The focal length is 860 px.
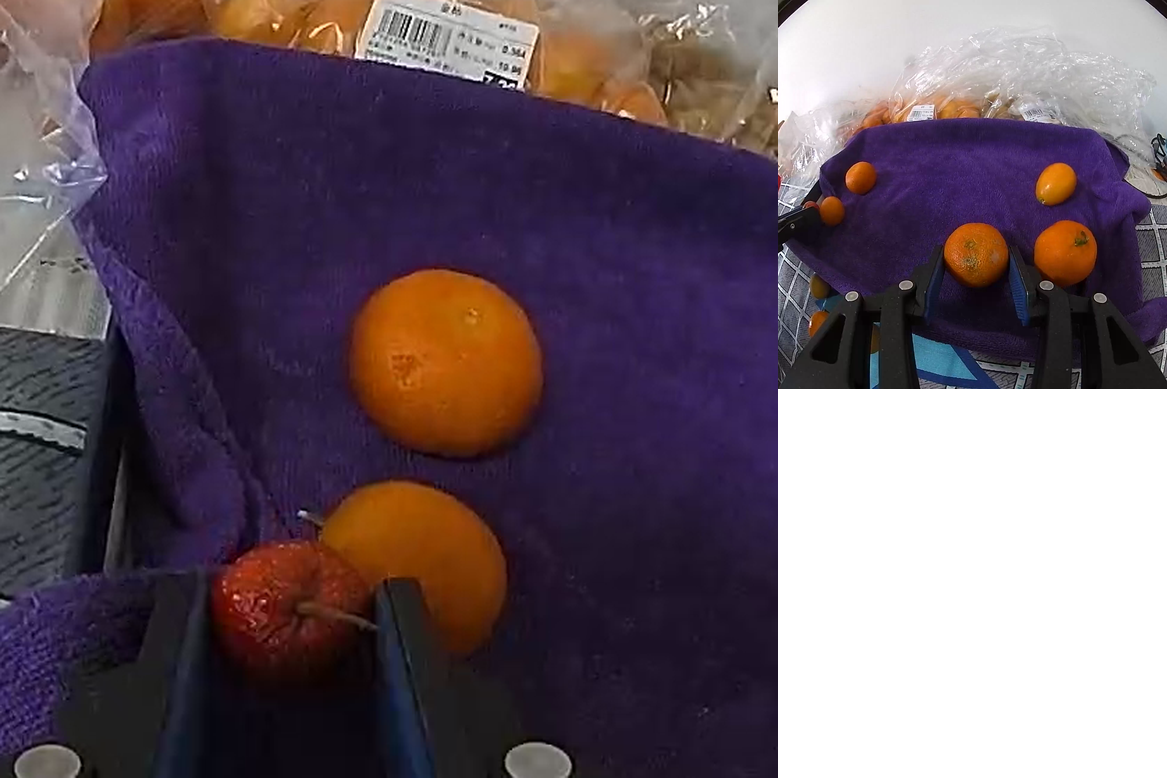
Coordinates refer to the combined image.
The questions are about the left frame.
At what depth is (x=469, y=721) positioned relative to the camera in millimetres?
85

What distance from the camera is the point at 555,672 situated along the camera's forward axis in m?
0.152

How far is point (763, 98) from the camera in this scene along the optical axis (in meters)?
0.292

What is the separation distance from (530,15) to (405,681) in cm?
25.3

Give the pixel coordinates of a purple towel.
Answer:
(651,284)

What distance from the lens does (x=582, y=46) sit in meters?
0.284

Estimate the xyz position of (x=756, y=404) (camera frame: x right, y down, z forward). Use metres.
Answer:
(0.101, 0.004, 0.220)

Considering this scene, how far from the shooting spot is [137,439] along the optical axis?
0.141 meters

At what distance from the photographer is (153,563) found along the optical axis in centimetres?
13.9

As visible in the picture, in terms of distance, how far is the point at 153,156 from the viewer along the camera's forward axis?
171 mm

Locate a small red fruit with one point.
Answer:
[286,613]

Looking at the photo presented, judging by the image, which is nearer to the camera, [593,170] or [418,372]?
[418,372]

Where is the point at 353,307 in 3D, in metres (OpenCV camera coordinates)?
(-0.008, -0.019, 0.202)

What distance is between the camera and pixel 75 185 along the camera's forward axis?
0.151 meters

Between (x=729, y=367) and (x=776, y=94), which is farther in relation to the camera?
(x=776, y=94)

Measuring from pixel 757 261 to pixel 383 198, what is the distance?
0.128m

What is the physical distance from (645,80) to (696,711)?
0.227 meters

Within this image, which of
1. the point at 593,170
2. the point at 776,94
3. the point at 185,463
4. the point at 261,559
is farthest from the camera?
the point at 776,94

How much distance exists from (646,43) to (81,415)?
0.261 meters
